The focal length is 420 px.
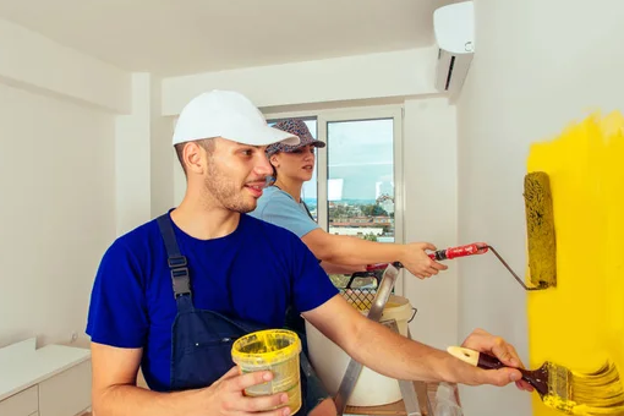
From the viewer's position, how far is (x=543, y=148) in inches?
36.7

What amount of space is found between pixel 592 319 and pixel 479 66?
1.41 m

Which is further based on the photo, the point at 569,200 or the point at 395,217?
the point at 395,217

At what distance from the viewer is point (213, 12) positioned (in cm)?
236

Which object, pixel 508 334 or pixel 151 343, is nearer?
pixel 151 343

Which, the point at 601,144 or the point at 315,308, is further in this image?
the point at 315,308

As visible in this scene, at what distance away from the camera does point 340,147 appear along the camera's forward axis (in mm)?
3490

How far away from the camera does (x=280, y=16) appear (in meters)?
2.43

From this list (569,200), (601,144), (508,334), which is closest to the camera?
(601,144)

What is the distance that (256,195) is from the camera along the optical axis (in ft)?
3.19

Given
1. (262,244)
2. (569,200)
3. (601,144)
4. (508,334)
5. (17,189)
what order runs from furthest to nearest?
(17,189), (508,334), (262,244), (569,200), (601,144)

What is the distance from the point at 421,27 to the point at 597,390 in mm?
2402

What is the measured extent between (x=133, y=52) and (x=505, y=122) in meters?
2.58

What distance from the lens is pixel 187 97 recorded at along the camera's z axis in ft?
11.2

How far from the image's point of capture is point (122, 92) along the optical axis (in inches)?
129

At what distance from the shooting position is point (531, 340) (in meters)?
1.03

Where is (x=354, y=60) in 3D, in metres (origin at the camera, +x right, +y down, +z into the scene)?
(0.31, -1.08, 3.08)

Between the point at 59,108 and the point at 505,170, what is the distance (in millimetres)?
2921

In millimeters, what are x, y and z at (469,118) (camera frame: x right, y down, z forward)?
(823, -472, 2237)

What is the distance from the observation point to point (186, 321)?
0.83 meters

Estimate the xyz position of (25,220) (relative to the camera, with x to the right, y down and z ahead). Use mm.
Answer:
(-1880, 84, 2634)

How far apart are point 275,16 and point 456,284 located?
7.16ft

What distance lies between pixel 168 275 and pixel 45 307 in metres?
2.50
